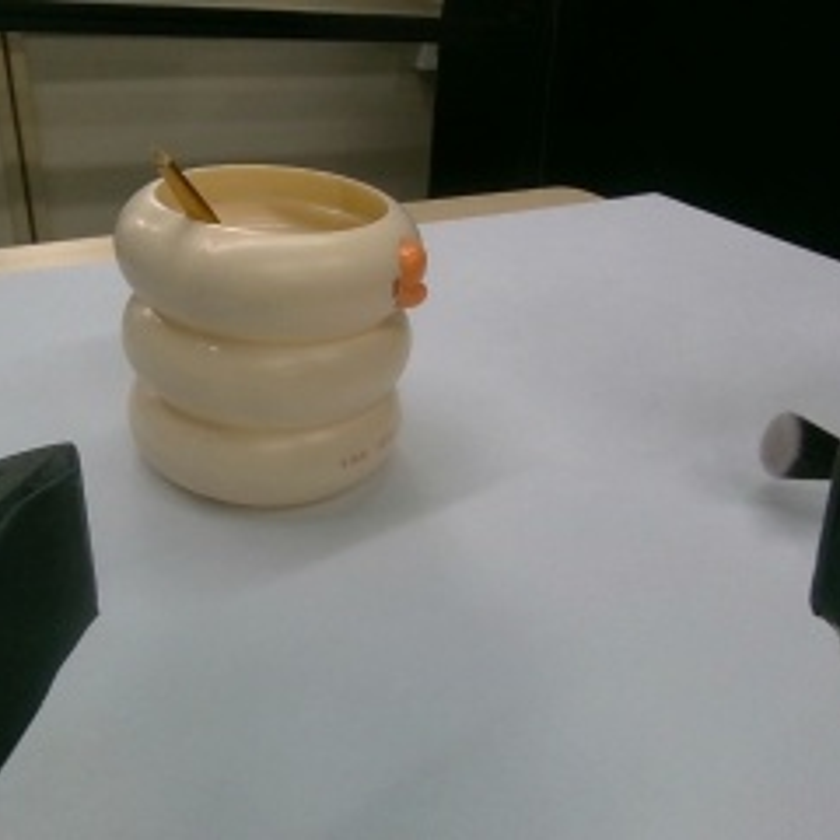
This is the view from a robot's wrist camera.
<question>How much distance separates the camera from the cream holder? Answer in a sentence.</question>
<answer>It's about 0.221 m away.</answer>
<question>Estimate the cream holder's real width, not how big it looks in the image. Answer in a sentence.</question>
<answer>I'd say 0.095 m.</answer>
